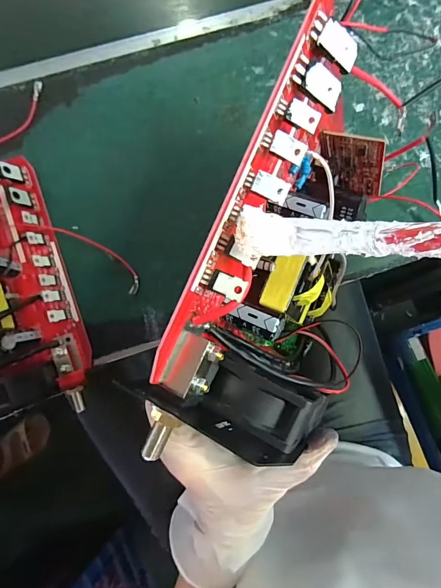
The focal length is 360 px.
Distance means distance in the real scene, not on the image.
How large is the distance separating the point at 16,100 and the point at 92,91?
0.217 ft

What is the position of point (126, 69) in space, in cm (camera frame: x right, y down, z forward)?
(-7.9, -20.6, 36.0)

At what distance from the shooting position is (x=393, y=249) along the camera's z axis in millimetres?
114

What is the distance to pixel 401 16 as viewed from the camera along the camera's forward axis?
333 millimetres

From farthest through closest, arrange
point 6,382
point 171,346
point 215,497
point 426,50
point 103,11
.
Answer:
point 103,11 → point 426,50 → point 6,382 → point 215,497 → point 171,346

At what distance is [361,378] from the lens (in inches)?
18.83

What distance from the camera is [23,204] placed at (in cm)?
34.1

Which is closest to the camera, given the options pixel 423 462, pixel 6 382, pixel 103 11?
pixel 6 382

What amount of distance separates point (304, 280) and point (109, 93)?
0.932ft

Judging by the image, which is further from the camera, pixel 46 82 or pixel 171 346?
pixel 46 82

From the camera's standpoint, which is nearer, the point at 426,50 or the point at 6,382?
the point at 6,382

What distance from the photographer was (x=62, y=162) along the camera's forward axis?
0.360 m

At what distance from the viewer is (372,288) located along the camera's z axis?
3.255 feet

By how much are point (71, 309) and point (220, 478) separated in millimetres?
210

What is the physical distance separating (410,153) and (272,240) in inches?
10.64

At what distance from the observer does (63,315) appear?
0.335 metres

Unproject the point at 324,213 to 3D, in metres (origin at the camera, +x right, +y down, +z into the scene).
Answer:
(0.054, -0.040, 0.174)

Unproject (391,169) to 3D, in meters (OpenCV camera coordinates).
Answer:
(0.165, -0.117, 0.320)

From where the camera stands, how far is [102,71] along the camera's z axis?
362 millimetres

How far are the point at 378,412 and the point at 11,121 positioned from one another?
1.737ft

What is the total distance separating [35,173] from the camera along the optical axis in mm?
358

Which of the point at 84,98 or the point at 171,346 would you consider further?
the point at 84,98

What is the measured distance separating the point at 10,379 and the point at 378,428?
1.397ft
